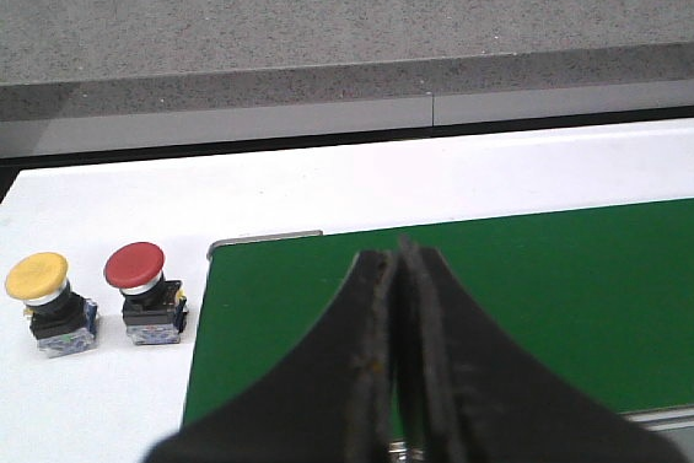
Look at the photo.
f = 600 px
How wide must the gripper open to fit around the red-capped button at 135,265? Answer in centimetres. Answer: 3.8 centimetres
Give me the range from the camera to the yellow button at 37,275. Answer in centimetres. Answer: 40.2 centimetres
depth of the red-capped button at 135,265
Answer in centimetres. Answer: 40.7 centimetres
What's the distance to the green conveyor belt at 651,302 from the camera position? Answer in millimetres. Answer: 372 millimetres
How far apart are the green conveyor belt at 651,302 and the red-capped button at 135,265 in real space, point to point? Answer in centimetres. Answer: 33.4 centimetres
